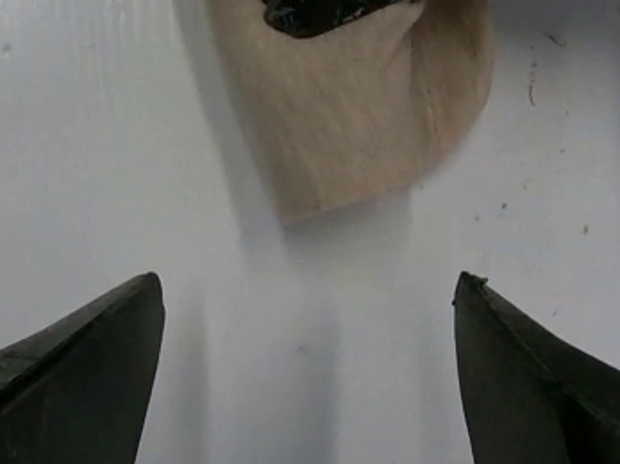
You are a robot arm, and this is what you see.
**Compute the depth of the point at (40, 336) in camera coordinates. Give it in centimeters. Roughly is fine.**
approx. 11 centimeters

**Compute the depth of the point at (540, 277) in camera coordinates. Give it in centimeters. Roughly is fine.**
approx. 23 centimeters

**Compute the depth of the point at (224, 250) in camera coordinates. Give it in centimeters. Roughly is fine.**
approx. 20 centimeters

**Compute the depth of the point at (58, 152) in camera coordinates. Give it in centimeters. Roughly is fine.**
approx. 19 centimeters

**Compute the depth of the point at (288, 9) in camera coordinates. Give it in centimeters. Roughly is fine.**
approx. 17 centimeters

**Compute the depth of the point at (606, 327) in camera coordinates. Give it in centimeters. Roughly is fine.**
approx. 24 centimeters

